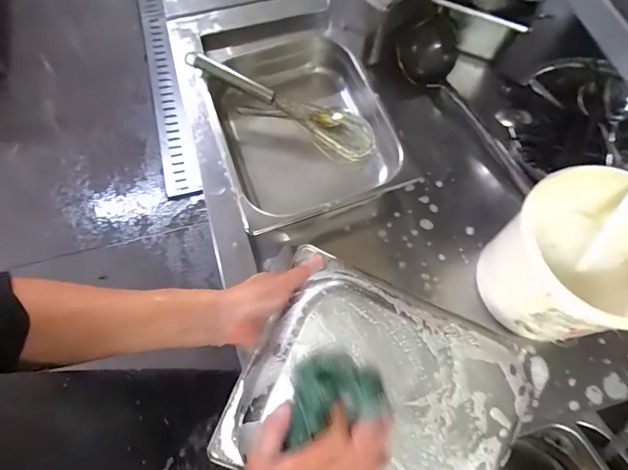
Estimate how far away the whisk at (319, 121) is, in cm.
65.2
